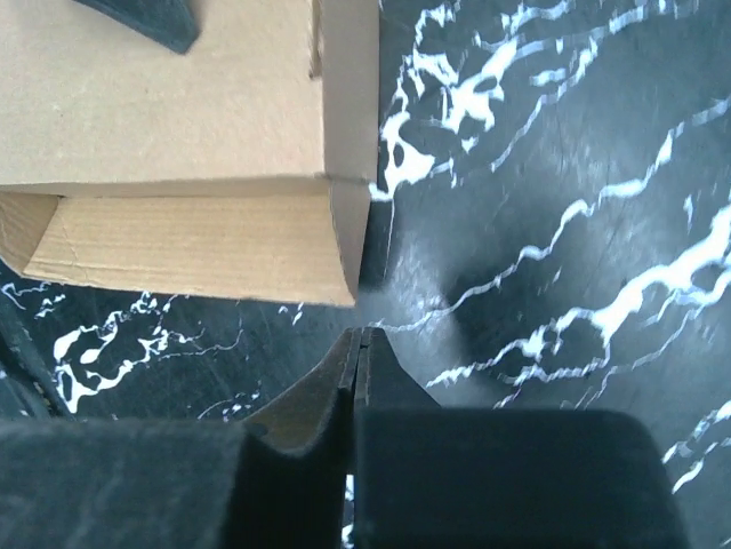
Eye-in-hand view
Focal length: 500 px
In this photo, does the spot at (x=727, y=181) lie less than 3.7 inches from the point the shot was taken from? No.
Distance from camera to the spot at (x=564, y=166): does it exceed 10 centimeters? Yes.
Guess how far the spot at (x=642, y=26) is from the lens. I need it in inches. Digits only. 6.6
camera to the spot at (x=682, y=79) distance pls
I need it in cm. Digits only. 16.5
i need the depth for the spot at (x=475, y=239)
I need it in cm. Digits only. 19.6
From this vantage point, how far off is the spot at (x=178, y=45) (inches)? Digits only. 6.8
